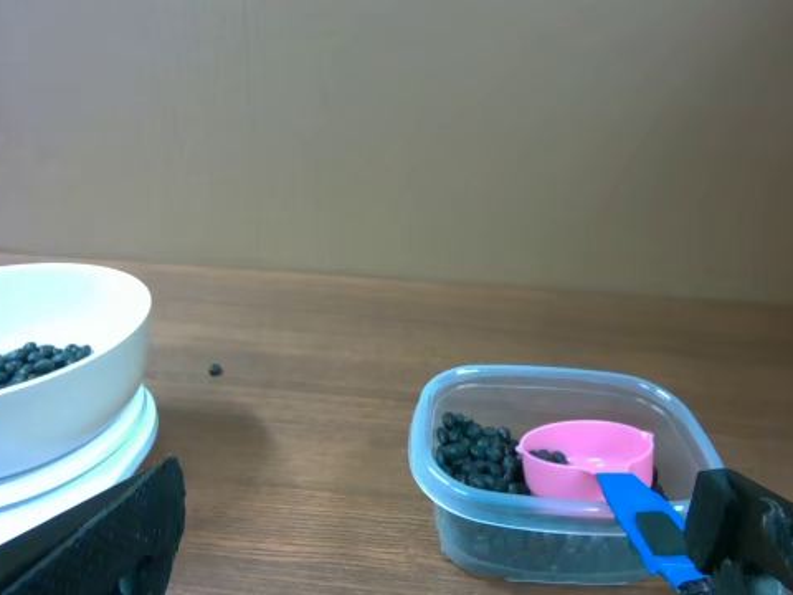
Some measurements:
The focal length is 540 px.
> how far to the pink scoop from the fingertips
10.2 inches.
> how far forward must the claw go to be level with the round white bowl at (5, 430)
5.1 inches.
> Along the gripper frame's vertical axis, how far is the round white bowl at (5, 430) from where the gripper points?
3.6 inches down.
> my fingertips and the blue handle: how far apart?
6.6 inches.
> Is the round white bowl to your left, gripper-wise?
Yes.
